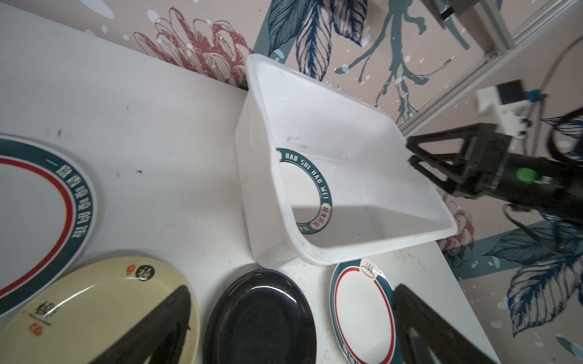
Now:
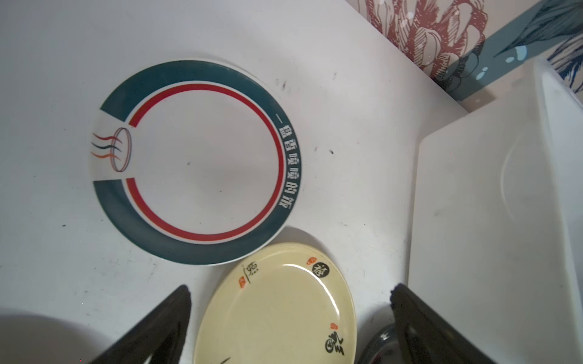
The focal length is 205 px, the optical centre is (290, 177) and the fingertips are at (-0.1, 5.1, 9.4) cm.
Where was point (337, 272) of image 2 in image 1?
[162, 265]
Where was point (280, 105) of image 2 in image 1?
[50, 151]
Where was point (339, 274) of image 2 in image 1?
[165, 266]
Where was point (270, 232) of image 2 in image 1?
[61, 265]
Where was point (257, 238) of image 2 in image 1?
[45, 277]
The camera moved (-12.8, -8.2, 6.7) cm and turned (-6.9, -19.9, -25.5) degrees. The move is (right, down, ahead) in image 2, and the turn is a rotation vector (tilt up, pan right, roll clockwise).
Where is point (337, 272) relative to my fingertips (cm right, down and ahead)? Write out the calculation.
In image 1: (162, 265)
Lens distortion: small
With the camera's turn undone = (162, 265) rotated by (6.9, 19.9, 25.5) degrees = (231, 189)
Shift in x = 231 - 337 = -106 px
Pixels from centre = 231 - 290 = -59 px
Depth = (focal length · move right - pixels from centre · move ahead) / shift = (205 · (-12.8) - (-59) · 6.7) / (-106) = (-2624 - (-395.3)) / (-106) = -2228.7 / (-106) = 21.0 cm
Right of the camera ≈ 4.8 cm
Down from the camera ≈ 9.1 cm
Offset = (right, down, depth) - fingertips = (4.8, 9.1, 21.0) - (-0.1, 5.1, 9.4) = (4.9, 4.0, 11.6) cm
Between the fingers? no
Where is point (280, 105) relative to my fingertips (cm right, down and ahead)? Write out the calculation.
In image 1: (50, 151)
Lens distortion: small
With the camera's turn undone = (50, 151) rotated by (6.9, 19.9, 25.5) degrees = (195, 69)
Shift in x = 195 - 280 = -85 px
Pixels from centre = 195 - 290 = -95 px
Depth = (focal length · move right - pixels from centre · move ahead) / shift = (205 · (-12.8) - (-95) · 6.7) / (-85) = (-2624 - (-636.5)) / (-85) = -1987.5 / (-85) = 23.4 cm
Right of the camera ≈ -1.1 cm
Down from the camera ≈ -7.7 cm
Offset = (right, down, depth) - fingertips = (-1.1, -7.7, 23.4) - (-0.1, 5.1, 9.4) = (-1.0, -12.8, 14.0) cm
Between the fingers? no
